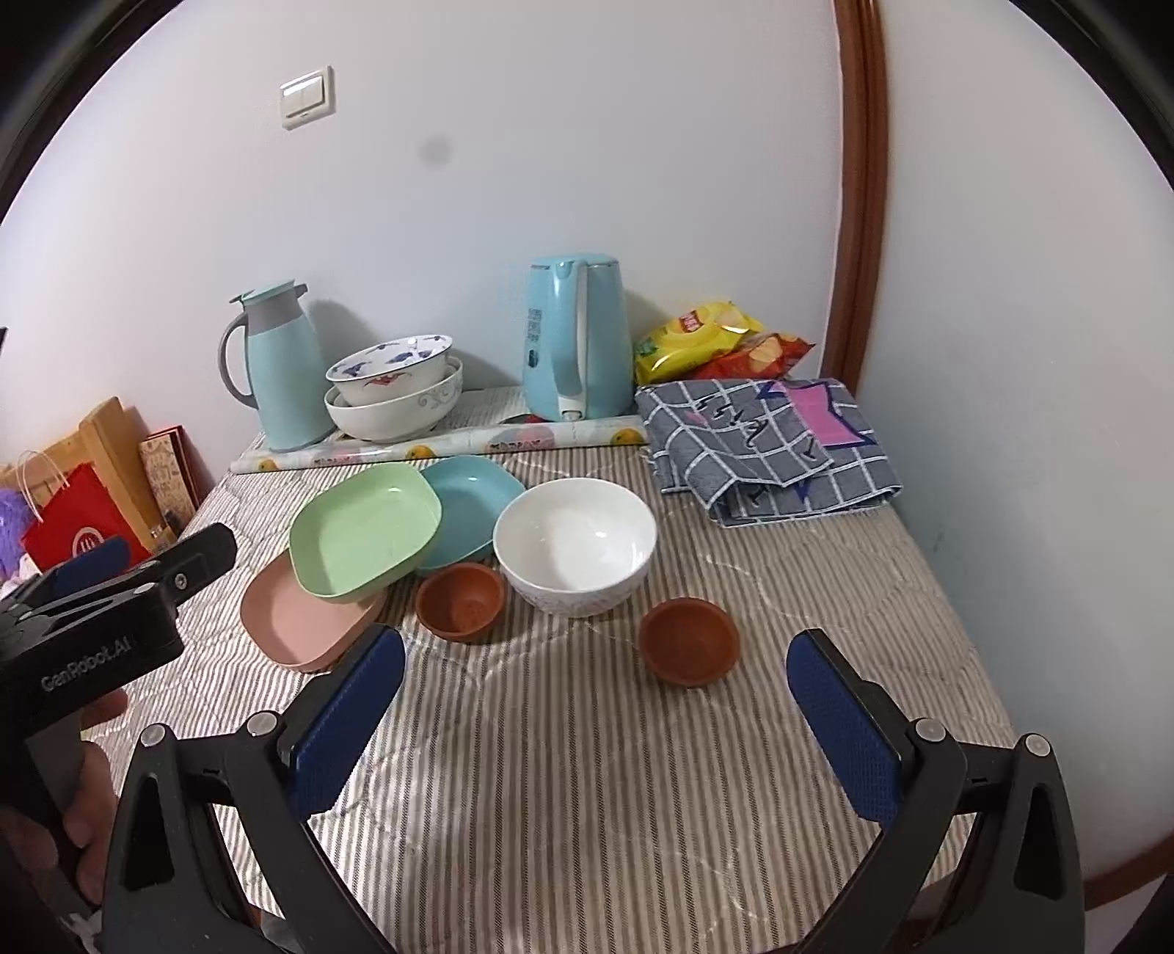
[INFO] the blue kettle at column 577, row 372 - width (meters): 0.126
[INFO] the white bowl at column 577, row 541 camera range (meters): 0.382
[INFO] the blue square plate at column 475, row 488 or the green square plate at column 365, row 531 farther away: blue square plate
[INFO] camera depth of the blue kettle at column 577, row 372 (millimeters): 465
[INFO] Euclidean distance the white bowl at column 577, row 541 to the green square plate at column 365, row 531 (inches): 7.7
